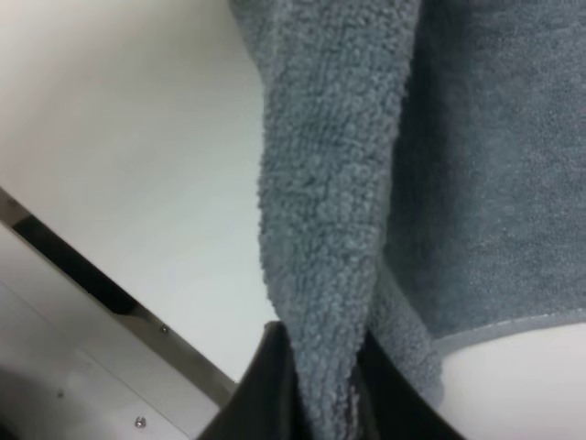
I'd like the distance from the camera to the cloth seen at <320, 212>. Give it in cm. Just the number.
10.3
